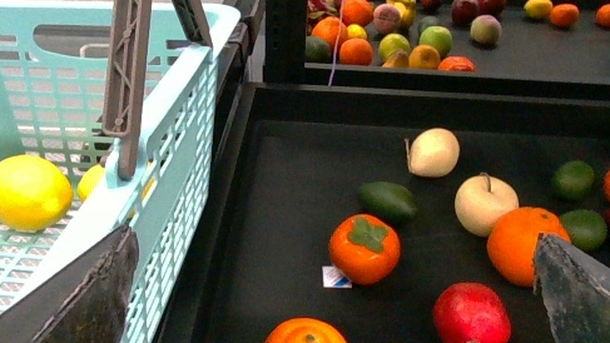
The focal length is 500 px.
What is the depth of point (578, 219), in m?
0.675
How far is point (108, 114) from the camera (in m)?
0.213
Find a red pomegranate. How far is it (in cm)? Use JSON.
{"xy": [471, 321], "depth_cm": 50.7}
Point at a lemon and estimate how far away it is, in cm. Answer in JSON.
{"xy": [25, 192], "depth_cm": 43.5}
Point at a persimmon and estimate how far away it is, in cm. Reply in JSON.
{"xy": [365, 249], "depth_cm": 60.1}
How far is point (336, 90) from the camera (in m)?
0.948
